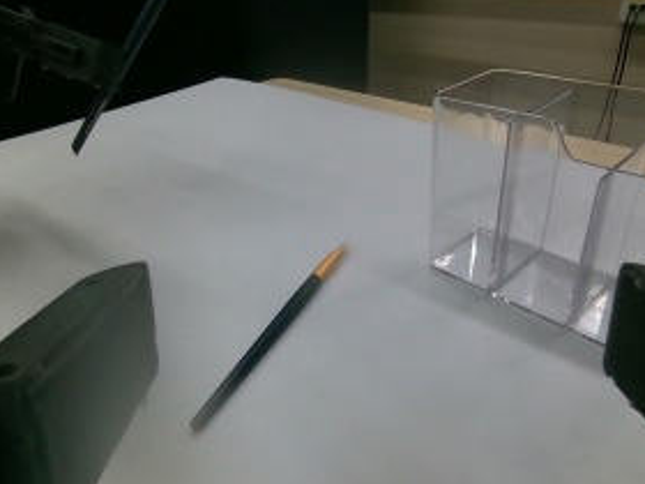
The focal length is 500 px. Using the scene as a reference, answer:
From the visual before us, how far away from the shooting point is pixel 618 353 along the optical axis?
0.283ft

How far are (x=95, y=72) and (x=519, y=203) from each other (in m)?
0.228

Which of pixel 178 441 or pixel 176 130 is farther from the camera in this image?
pixel 176 130

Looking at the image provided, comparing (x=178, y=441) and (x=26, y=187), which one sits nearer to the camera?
(x=178, y=441)

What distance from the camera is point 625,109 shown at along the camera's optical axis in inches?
9.01

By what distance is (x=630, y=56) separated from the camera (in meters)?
1.277

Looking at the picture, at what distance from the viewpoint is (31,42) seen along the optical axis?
0.264 meters

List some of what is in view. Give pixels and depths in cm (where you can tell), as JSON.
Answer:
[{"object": "pencil", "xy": [141, 35], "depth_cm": 27.5}, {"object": "clear plastic divided holder", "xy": [593, 199]}]

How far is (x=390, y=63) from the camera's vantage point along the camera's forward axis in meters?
1.811

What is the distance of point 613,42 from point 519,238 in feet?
4.430

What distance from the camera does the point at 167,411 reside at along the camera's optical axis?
214 mm

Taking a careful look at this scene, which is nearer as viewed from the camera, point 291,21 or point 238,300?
point 238,300

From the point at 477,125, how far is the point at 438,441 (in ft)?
0.450

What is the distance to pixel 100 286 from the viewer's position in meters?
0.080

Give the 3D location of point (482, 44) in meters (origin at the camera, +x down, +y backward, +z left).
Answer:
(-0.609, -1.542, -0.496)

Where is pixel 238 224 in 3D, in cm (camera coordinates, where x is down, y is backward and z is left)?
(-1.2, -35.1, 5.8)

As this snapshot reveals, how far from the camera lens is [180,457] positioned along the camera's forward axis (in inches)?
7.66

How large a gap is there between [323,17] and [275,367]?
52.00 inches
